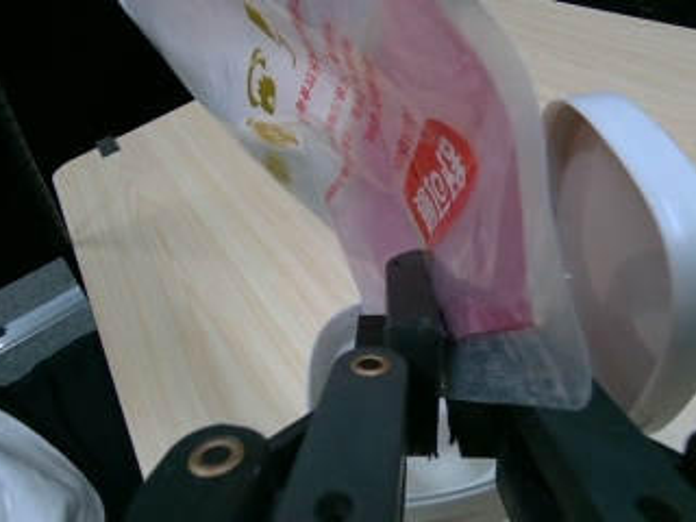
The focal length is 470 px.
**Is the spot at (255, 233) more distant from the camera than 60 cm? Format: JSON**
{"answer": false}

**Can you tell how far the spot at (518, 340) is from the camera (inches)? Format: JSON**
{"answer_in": 2.7}

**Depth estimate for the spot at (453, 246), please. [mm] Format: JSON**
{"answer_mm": 84}

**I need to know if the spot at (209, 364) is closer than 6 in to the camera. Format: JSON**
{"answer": false}

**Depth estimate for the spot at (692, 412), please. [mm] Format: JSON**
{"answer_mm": 215}

